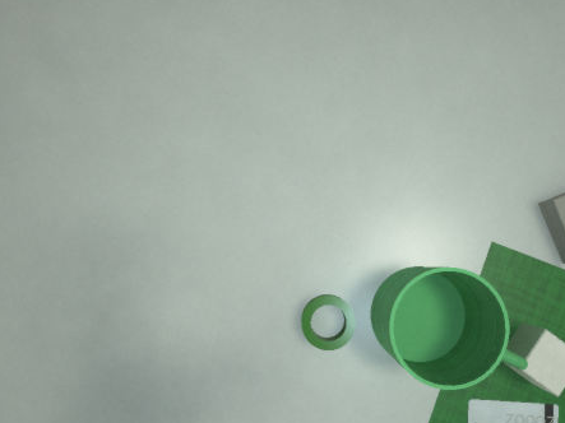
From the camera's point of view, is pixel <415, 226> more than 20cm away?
Yes
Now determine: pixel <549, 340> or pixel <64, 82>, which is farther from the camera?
Pixel <64, 82>
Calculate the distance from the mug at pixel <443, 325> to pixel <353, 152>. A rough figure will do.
Approximately 18cm
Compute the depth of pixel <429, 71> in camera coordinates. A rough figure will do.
Approximately 42cm
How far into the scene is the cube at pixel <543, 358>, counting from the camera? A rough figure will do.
Approximately 34cm
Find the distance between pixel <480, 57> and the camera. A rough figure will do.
Approximately 42cm
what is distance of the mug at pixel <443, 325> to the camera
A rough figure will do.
Approximately 38cm
